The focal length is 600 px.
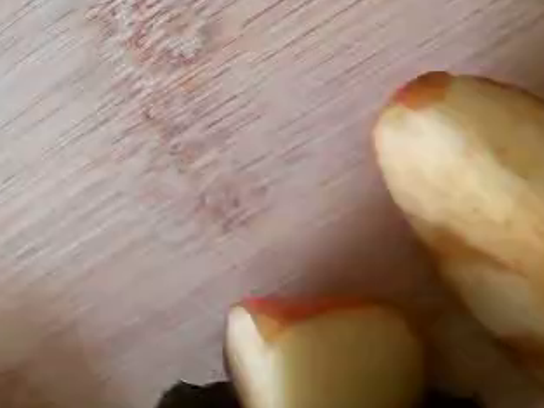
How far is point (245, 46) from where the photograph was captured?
11.4 cm

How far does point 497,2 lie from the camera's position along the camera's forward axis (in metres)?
0.107

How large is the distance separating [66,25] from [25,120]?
23mm

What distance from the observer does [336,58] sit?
0.113 metres

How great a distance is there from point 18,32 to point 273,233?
2.62 inches

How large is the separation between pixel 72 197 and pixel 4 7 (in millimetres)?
41

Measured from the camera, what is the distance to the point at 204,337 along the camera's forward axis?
0.136m

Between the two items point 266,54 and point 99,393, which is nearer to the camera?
point 266,54

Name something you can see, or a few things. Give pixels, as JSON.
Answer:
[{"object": "apple slice", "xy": [320, 389]}]

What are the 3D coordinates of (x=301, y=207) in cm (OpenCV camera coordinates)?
(0.6, 0.1, 12.4)

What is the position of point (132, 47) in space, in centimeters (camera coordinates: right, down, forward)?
(-2.8, -3.1, 11.7)

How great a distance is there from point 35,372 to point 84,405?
0.014m

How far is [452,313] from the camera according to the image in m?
0.128

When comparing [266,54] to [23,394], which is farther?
[23,394]

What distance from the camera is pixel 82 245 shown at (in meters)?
0.132

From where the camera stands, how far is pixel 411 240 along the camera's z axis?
0.404 ft

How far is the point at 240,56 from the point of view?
4.54 inches
